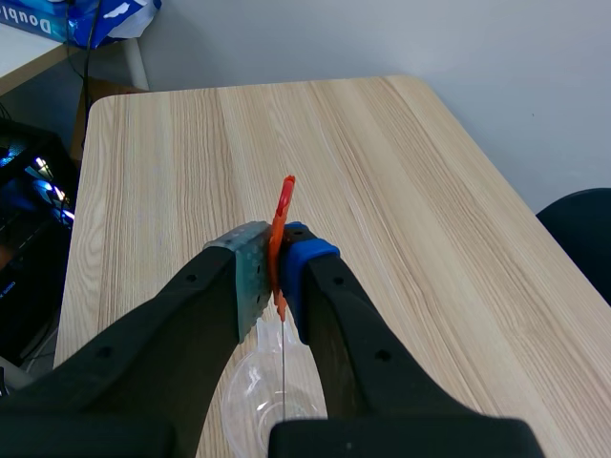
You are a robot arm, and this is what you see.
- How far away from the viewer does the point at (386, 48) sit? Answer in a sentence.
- Along the camera's viewing axis, the point at (386, 48) is 69.9 cm out.
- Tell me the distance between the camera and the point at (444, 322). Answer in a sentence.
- The point at (444, 322) lies at roughly 40.6 cm from the camera.
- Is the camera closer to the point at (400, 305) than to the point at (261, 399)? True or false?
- false
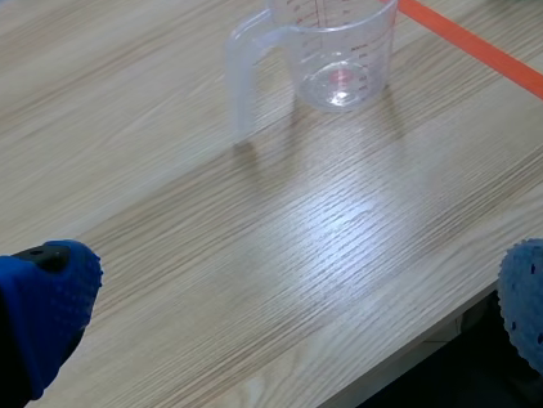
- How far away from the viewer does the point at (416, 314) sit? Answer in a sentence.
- Along the camera's viewing axis, the point at (416, 314) is 29.3 cm out.
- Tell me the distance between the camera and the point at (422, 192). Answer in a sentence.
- The point at (422, 192) lies at roughly 34.4 cm from the camera.
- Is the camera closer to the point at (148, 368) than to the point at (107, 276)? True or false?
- true
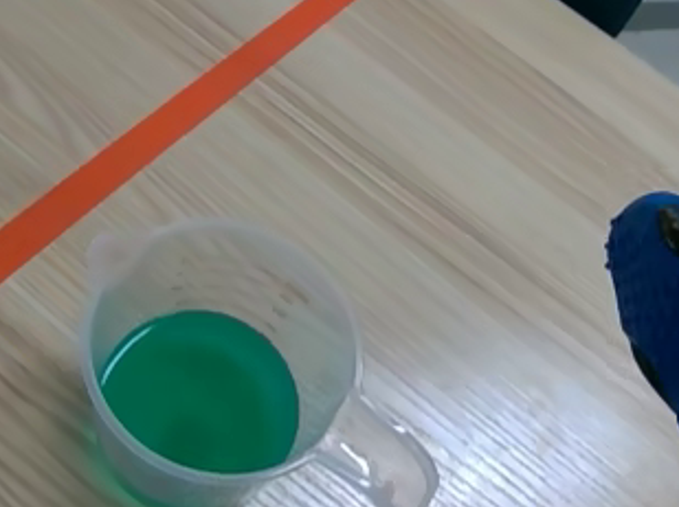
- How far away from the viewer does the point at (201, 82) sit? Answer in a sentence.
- Along the camera's viewing axis, the point at (201, 82) is 44.5 cm out.
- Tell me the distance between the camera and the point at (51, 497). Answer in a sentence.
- The point at (51, 497) lies at roughly 32.5 cm from the camera.
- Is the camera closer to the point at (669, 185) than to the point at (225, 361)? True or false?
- false
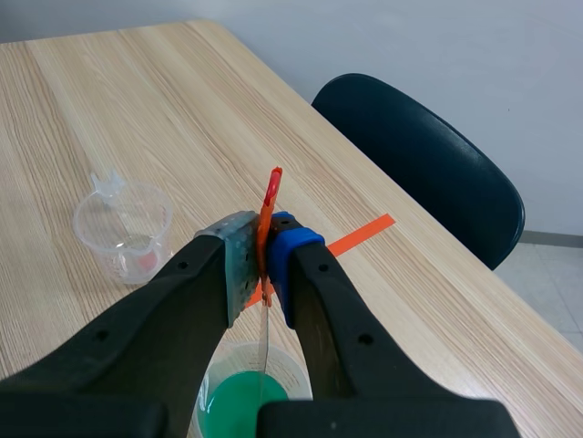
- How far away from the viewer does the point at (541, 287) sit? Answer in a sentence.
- Along the camera's viewing axis, the point at (541, 287) is 143.8 cm out.
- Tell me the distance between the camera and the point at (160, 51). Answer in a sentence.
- The point at (160, 51) lies at roughly 70.9 cm from the camera.
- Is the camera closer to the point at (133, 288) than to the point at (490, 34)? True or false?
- true
